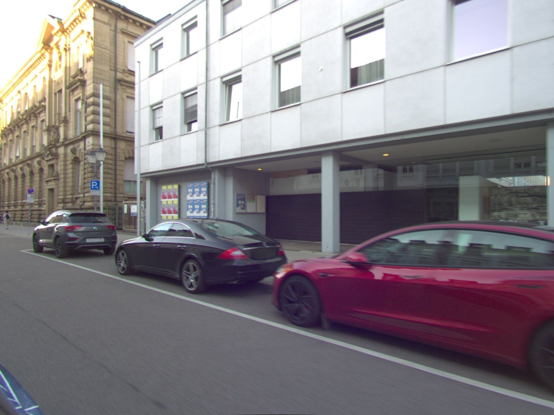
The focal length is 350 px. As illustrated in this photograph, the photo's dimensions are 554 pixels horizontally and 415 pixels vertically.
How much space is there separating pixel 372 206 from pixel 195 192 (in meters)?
9.00

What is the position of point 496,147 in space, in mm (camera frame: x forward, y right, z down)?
(10953, 6973, -1842)

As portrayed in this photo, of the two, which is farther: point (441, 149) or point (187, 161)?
point (187, 161)

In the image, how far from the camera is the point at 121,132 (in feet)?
91.2

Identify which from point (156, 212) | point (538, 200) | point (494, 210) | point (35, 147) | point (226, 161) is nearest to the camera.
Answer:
point (538, 200)

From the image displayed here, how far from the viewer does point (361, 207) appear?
14179 mm

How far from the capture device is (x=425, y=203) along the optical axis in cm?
1248

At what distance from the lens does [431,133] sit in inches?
373

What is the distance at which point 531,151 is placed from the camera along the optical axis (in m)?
11.1

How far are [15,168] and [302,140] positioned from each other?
44.7 metres

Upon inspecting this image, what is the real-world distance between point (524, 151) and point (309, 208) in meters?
8.28

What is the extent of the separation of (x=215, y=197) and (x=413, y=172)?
977 centimetres

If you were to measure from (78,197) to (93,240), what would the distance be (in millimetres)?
19745

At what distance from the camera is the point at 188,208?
59.7 ft

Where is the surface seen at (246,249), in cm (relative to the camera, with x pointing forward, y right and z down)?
(642, -56, 76)

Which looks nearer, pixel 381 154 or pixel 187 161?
pixel 381 154

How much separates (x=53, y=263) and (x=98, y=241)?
4.99 feet

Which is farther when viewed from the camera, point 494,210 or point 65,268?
point 494,210

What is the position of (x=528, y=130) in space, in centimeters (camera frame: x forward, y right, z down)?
(888, 649, -192)

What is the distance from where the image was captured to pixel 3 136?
4604 cm

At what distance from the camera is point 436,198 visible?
13.5 metres

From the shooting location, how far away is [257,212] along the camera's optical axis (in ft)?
56.6

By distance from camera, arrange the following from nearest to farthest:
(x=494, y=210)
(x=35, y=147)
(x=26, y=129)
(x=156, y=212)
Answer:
(x=494, y=210)
(x=156, y=212)
(x=35, y=147)
(x=26, y=129)
